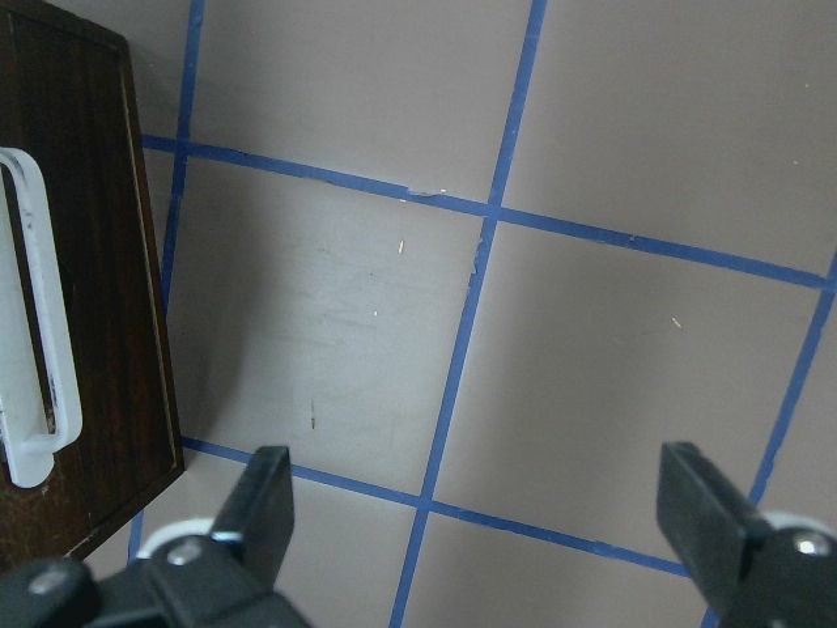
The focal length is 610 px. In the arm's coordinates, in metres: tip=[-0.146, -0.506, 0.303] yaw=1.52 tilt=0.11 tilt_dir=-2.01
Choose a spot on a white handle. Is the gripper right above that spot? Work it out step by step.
White handle: pixel (30, 448)
Spot straight below the gripper: (493, 298)
Gap right in the image ≈ -0.244 m
Gap up in the image ≈ -0.057 m
Image right, in the arm's axes = (cos(yaw), sin(yaw)) = (cos(1.52), sin(1.52)) = (0.051, 0.999)
Image up, in the arm's axes = (-sin(yaw), cos(yaw)) = (-0.999, 0.051)
Move = gap right × image right + gap up × image up = -0.244 × (0.051, 0.999) + (-0.057) × (-0.999, 0.051) = (0.044, -0.247) m
Goal = tip + move = (-0.146, -0.506) + (0.044, -0.247) = (-0.102, -0.753) m
Distance to move = √(0.044² + (-0.247)²) = 0.251 m
Lined up (within 0.02 m)? 0.251 ≥ 0.02, so no
